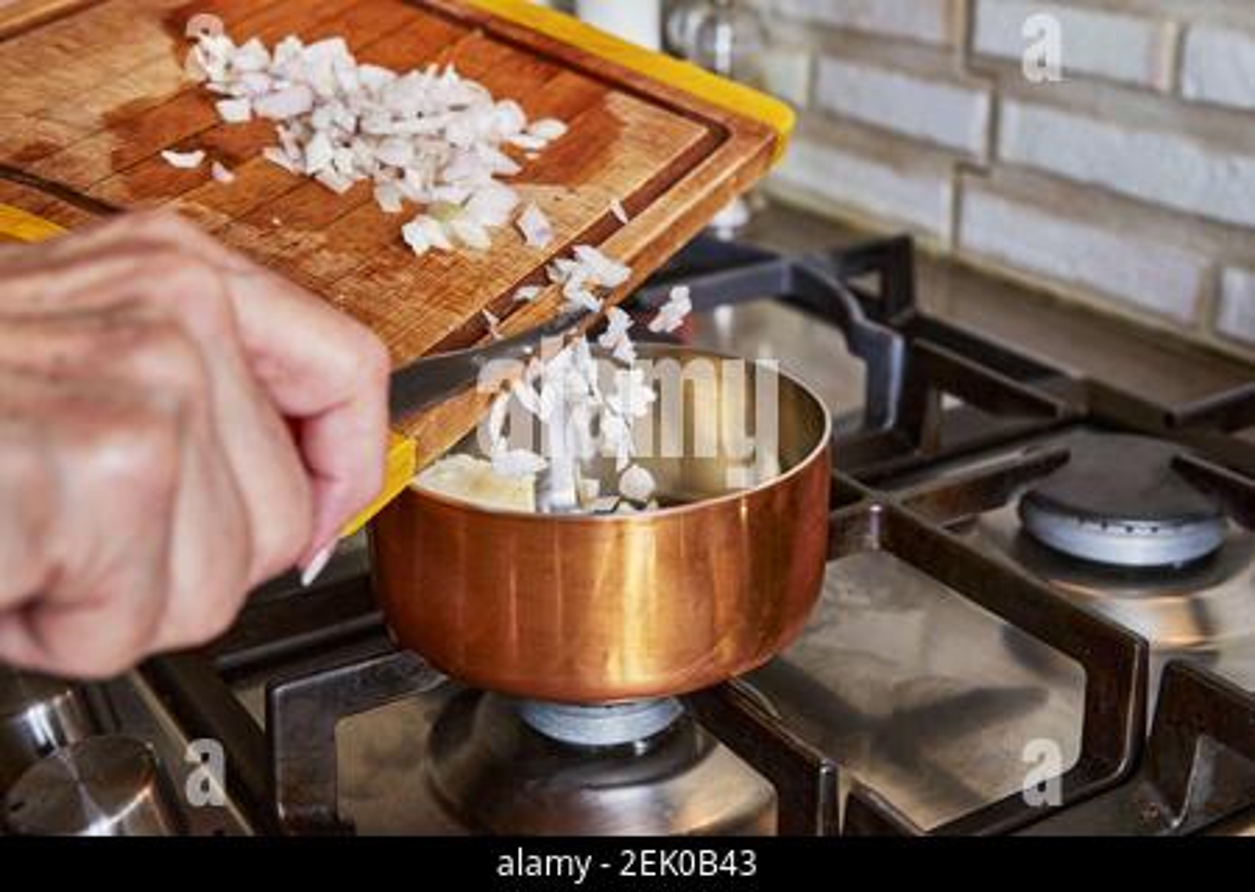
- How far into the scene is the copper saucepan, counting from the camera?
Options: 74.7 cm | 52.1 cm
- 74.7 cm
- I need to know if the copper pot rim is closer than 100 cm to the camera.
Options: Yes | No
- Yes
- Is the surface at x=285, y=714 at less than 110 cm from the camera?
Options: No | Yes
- Yes
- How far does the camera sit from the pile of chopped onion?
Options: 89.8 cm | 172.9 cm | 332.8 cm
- 89.8 cm
